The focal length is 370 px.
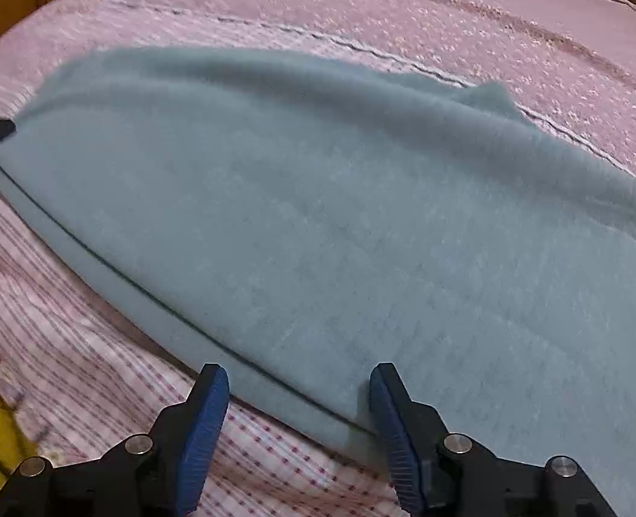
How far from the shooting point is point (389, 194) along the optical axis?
15.0 centimetres

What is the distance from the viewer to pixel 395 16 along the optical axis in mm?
277

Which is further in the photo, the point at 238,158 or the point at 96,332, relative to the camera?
the point at 238,158

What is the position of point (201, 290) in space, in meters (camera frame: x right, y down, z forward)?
(-0.042, 0.011, 0.129)

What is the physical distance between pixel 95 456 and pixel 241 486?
61 mm

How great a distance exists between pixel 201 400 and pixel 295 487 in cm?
4.3

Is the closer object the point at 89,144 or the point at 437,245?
the point at 437,245

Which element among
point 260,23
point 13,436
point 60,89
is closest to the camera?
point 13,436

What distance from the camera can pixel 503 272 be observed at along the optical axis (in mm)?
130

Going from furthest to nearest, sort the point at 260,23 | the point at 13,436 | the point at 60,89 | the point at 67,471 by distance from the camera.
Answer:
the point at 260,23 → the point at 60,89 → the point at 13,436 → the point at 67,471

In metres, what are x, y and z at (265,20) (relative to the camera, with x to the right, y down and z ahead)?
(-0.041, -0.200, 0.261)

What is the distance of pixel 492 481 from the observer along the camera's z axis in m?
0.061

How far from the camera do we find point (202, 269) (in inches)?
5.24

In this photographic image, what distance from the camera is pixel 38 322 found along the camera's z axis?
0.383 ft

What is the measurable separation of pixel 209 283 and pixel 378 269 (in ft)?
0.202

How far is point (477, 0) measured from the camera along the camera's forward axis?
338mm

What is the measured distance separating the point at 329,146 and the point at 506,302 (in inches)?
4.03

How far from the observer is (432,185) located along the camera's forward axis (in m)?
0.152

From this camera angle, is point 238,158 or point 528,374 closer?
point 528,374

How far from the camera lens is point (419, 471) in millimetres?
69

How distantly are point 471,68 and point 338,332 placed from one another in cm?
22.2

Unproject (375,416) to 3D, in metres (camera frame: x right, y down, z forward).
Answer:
(0.017, 0.047, 0.102)

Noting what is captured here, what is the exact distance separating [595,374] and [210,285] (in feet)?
0.499
